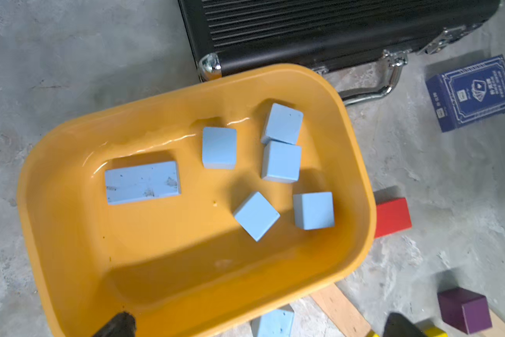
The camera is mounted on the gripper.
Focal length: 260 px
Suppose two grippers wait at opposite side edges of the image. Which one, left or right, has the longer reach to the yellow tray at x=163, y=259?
right

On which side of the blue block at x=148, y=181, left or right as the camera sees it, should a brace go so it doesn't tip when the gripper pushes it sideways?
left

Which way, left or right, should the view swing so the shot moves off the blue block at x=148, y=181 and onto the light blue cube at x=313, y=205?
right

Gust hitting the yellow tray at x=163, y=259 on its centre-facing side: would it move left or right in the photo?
left

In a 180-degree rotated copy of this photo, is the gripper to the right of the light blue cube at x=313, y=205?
yes

